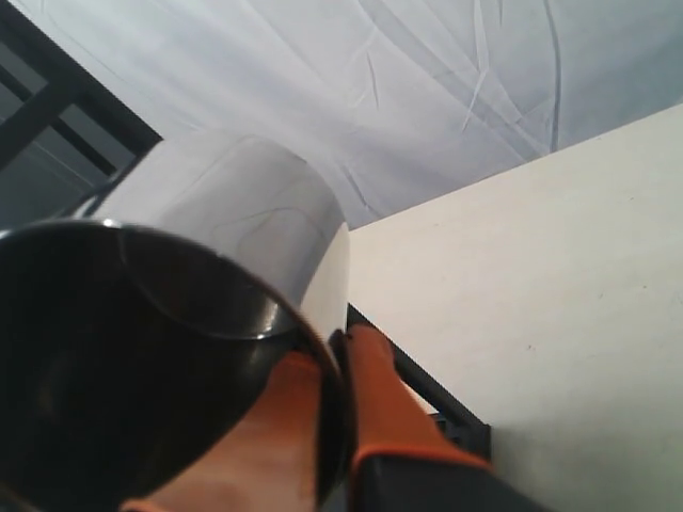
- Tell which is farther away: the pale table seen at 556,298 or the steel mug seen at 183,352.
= pale table
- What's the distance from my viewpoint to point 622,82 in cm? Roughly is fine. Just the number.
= 52
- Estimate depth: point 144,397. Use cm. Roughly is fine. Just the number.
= 15
